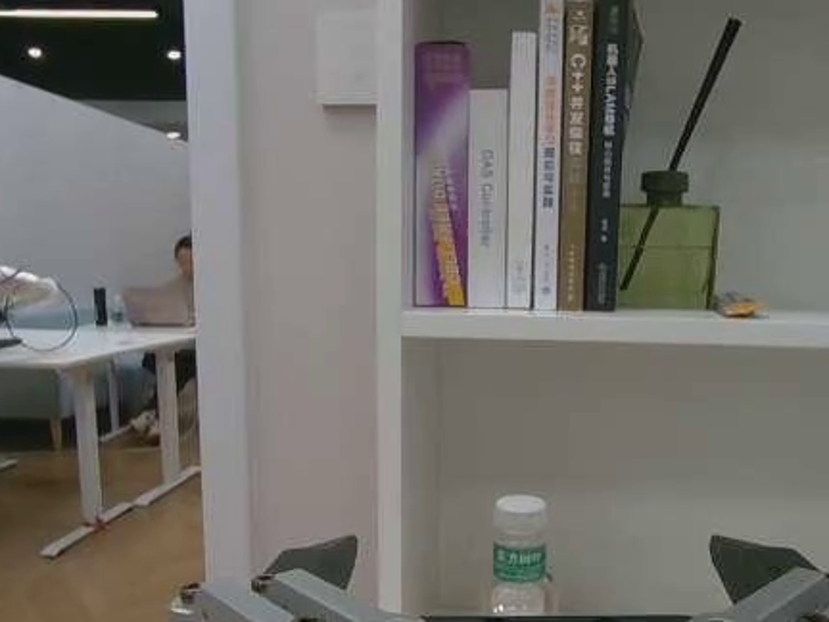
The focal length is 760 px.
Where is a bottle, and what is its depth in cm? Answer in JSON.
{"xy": [521, 515], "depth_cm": 56.2}
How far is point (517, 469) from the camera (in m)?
0.814
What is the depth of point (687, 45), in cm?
74.1
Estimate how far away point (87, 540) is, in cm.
289.8
